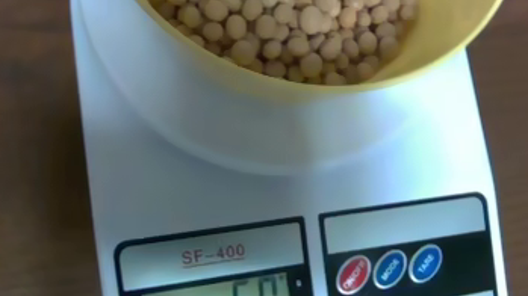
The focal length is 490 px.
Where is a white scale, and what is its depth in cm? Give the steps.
Pixel: (298, 248)
Edges: (87, 174), (479, 126)
Size in pixels = √((479 - 87)² + (174 - 126)²) = 395 px
Real size ≈ 15.0 cm
Depth = focal length · real size / size in pixels = 490 · 15.0 / 395 = 18.6 cm
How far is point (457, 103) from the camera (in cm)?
19.3
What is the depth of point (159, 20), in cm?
11.7
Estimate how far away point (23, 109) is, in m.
0.192
